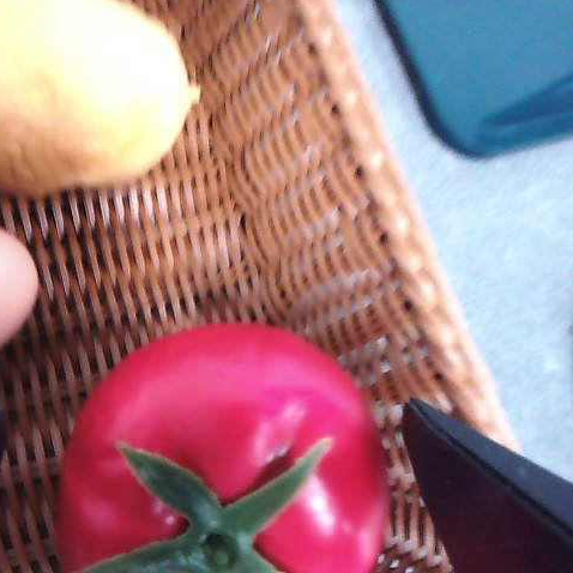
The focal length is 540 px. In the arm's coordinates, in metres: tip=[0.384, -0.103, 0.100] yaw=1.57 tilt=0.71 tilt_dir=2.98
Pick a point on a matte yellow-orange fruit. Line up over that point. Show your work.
Matte yellow-orange fruit: at (19, 88)
Going straight down, the gripper lands at: (211, 416)
Gap right in the image: about -0.050 m
Gap up in the image: about 0.084 m
Image right, in the arm's axes = (cos(yaw), sin(yaw)) = (cos(1.57), sin(1.57)) = (0.001, 1.000)
Image up, in the arm's axes = (-sin(yaw), cos(yaw)) = (-1.000, 0.001)
Move = gap right * image right + gap up * image up = -0.050 * (0.001, 1.000) + 0.084 * (-1.000, 0.001) = (-0.084, -0.050) m
Goal = tip + move = (0.384, -0.103) + (-0.084, -0.050) = (0.300, -0.153) m
Distance to move = sqrt((-0.084)^2 + (-0.050)^2) = 0.098 m
Already lined up (within 0.02 m)? 0.098 >= 0.02, so no
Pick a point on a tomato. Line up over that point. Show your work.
Tomato: at (228, 447)
Going straight down, the gripper lands at: (211, 416)
Gap right in the image: about 0.002 m
Gap up in the image: about -0.007 m
Image right, in the arm's axes = (cos(yaw), sin(yaw)) = (cos(1.57), sin(1.57)) = (0.001, 1.000)
Image up, in the arm's axes = (-sin(yaw), cos(yaw)) = (-1.000, 0.001)
Move = gap right * image right + gap up * image up = 0.002 * (0.001, 1.000) + (-0.007) * (-1.000, 0.001) = (0.007, 0.002) m
Goal = tip + move = (0.384, -0.103) + (0.007, 0.002) = (0.391, -0.101) m
Distance to move = sqrt(0.007^2 + 0.002^2) = 0.007 m
Already lined up (within 0.02 m)? 0.007 < 0.02, so yes
